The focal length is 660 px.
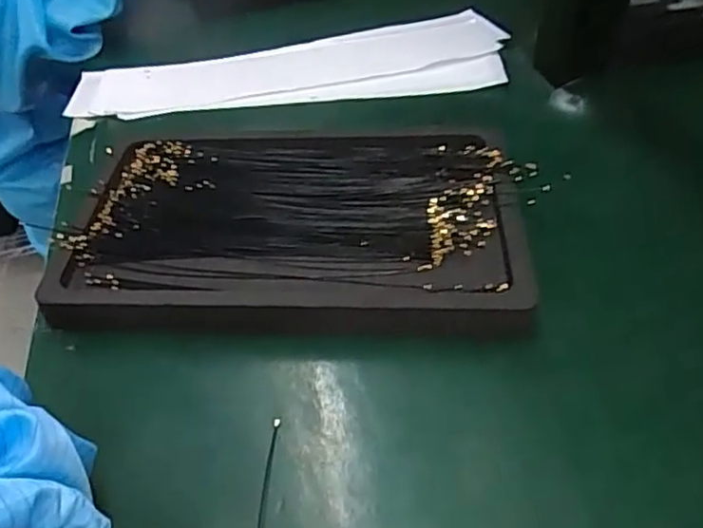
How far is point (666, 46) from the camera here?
479mm

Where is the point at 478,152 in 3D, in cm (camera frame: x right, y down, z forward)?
(7.4, -6.6, 38.9)

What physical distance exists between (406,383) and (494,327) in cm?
4.8

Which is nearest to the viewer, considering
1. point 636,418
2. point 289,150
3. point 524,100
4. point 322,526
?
point 322,526

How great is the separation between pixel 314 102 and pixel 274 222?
155 mm

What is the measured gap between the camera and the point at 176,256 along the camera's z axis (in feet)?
1.159

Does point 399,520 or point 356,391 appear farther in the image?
point 356,391

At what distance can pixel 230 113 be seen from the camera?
1.599 ft

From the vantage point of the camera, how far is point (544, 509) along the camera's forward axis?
258 millimetres

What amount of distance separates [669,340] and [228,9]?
1.645 feet

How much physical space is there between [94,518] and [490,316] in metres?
0.184

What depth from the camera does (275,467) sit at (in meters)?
0.276

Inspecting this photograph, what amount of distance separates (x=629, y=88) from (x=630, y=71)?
0.012 meters

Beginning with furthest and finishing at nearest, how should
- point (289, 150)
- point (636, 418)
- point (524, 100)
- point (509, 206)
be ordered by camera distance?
point (524, 100)
point (289, 150)
point (509, 206)
point (636, 418)

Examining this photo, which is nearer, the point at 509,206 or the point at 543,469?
the point at 543,469

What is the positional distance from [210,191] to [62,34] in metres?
0.285

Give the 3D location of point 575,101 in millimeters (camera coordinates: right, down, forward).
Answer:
(148, -108, 444)

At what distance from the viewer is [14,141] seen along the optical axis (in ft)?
2.491

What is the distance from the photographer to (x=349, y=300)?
31.4cm

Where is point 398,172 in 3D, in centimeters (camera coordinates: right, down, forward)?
(2.7, -5.4, 39.0)

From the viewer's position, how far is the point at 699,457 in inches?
10.76

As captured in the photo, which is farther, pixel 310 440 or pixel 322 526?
pixel 310 440

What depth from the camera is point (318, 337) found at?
1.043ft
